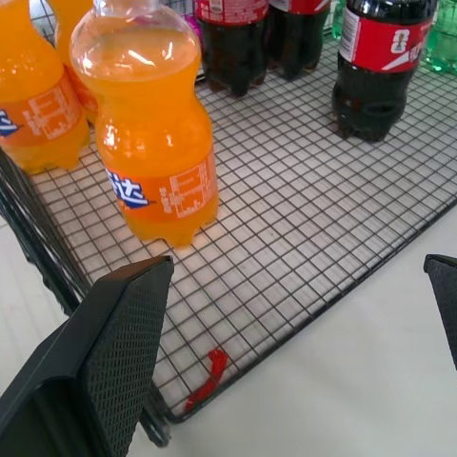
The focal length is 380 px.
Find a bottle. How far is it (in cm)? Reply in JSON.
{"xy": [135, 51], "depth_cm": 15.6}
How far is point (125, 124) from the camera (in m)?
0.175
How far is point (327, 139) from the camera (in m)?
0.319
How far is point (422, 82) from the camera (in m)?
0.382
